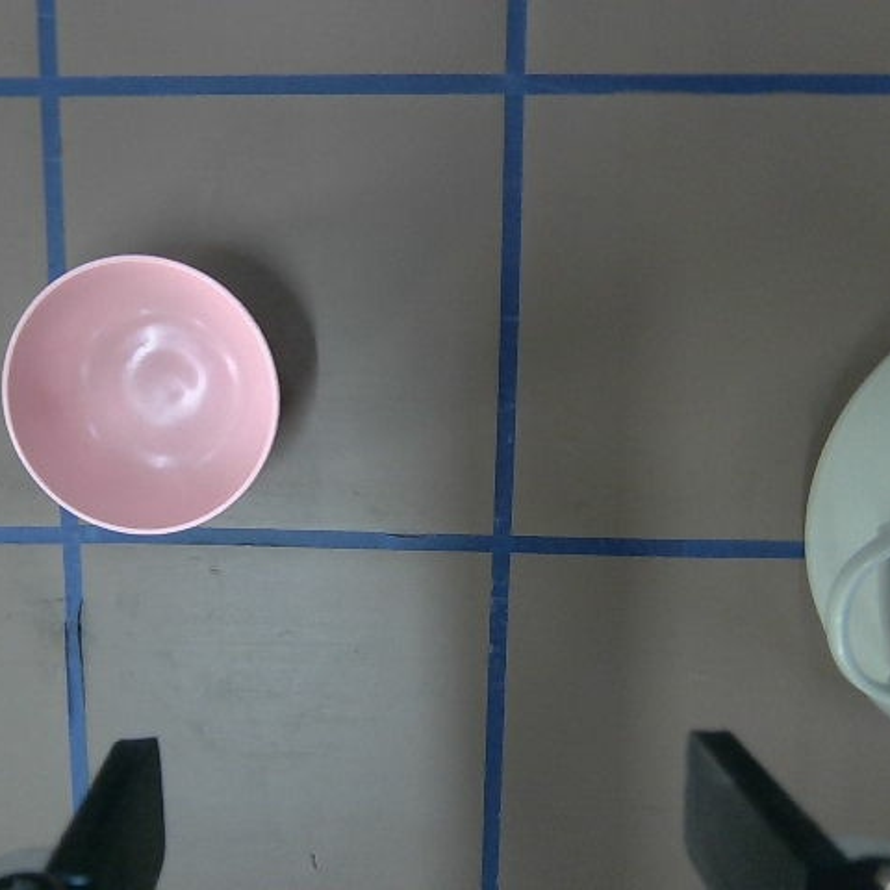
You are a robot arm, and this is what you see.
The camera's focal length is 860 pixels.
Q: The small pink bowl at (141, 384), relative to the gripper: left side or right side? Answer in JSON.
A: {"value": "left"}
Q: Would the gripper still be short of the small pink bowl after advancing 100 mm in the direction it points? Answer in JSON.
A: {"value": true}
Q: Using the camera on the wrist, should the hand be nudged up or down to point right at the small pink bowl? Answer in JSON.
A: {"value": "up"}
